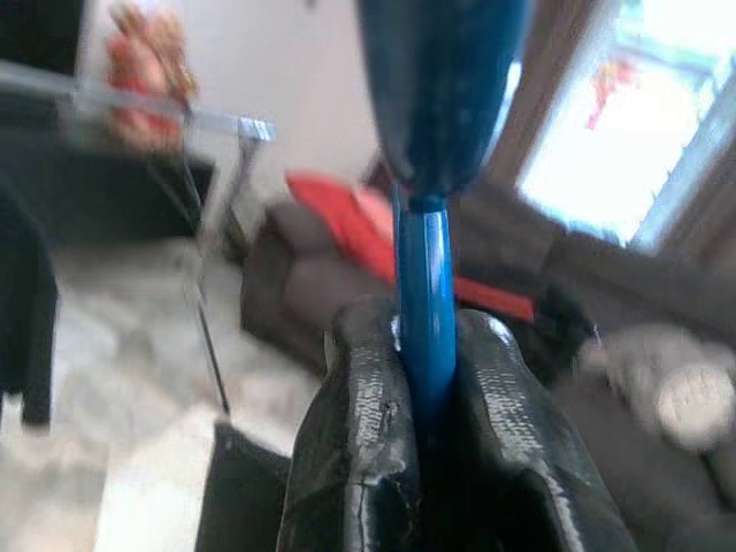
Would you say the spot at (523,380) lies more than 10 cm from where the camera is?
no
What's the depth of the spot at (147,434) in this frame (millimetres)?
roughly 1181 mm
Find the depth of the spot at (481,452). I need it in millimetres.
roughly 58 mm
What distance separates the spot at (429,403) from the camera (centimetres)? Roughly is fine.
roughly 7 cm
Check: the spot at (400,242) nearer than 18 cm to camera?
yes
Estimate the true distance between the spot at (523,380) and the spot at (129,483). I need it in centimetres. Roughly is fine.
roughly 122 cm
